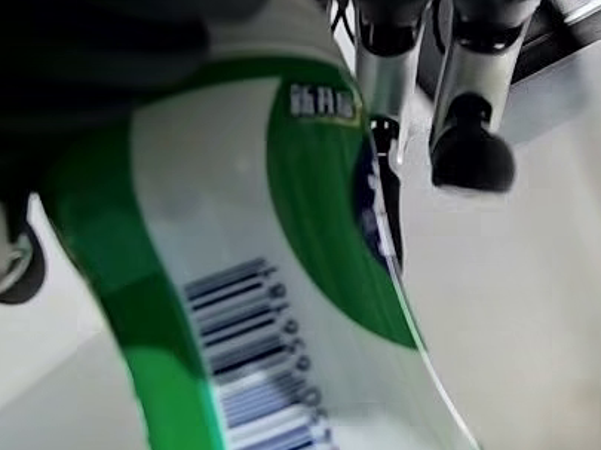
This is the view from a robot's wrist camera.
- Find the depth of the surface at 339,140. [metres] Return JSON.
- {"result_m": 0.07}
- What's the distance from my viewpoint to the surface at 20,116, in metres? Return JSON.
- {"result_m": 0.06}
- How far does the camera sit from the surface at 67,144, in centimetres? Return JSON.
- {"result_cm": 7}
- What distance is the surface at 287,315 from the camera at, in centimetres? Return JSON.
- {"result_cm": 6}
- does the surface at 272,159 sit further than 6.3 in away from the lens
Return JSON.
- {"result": false}
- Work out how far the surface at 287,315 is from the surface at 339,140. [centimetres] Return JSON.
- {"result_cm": 3}
